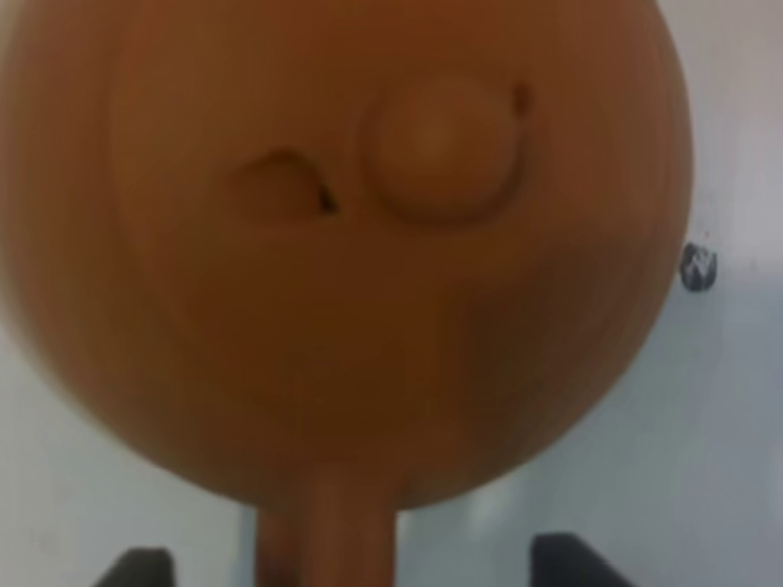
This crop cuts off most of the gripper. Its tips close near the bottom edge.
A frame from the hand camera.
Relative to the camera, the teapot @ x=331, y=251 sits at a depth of 85 millimetres.
